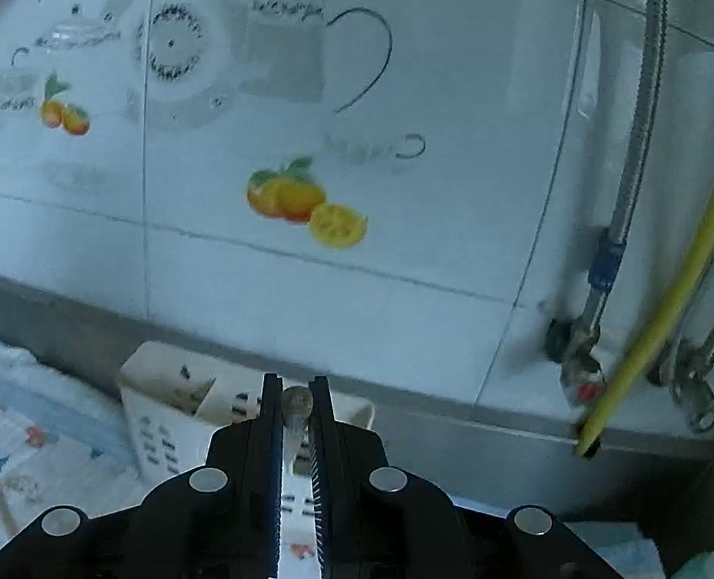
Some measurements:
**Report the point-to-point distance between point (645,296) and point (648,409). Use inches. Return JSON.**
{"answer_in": 5.1}

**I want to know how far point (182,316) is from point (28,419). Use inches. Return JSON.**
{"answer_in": 8.9}

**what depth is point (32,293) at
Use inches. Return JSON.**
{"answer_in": 17.6}

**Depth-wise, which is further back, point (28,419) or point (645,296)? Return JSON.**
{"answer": "point (28,419)"}

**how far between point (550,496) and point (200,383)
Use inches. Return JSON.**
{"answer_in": 14.5}

